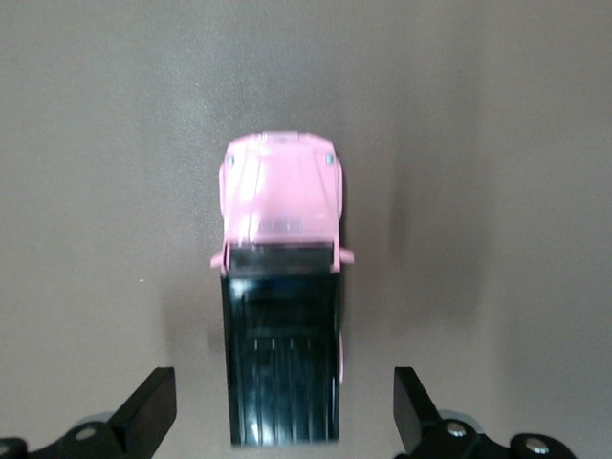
Seen from the camera, the pink jeep toy at pixel (x=283, y=320) lies at a depth of 6 inches.
The distance between the lens and the point at (x=253, y=38) is 6 inches.
The camera sees the point at (x=163, y=102) at a depth of 6 inches.
